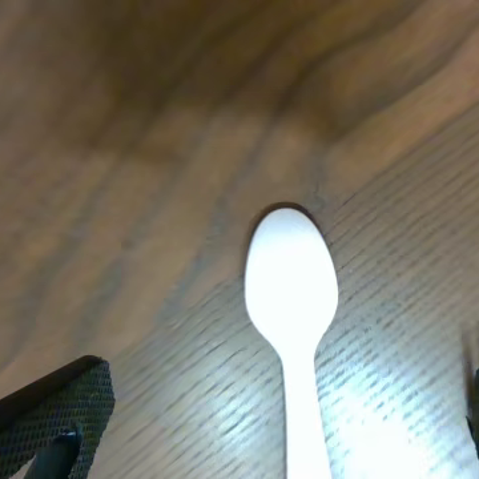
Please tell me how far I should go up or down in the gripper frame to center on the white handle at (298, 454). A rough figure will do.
down 8 cm

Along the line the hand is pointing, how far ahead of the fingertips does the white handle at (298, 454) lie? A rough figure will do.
5 cm

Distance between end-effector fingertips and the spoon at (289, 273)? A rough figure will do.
7 cm

